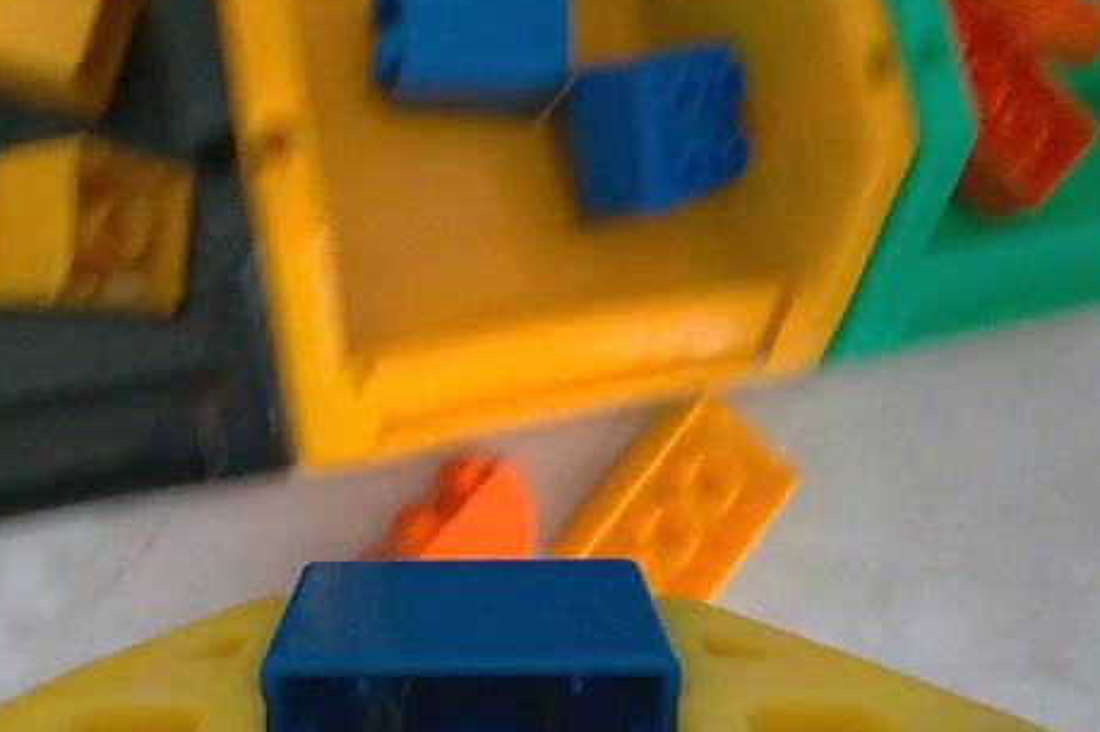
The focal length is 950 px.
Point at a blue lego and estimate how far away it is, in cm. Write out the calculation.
Position in the image: (469, 714)
Edges: (267, 715), (676, 715)
Apparent size = 676 − 267 = 409 px
Real size ≈ 3.1 cm
Depth = focal length × real size / apparent size = 950 × 3.1 / 409 = 7.2 cm
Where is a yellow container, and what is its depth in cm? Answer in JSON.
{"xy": [447, 303], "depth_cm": 23.1}
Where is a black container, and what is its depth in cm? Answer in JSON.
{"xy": [58, 423], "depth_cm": 17.3}
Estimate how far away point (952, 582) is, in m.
0.252
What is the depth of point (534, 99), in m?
0.220
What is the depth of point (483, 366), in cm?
19.0
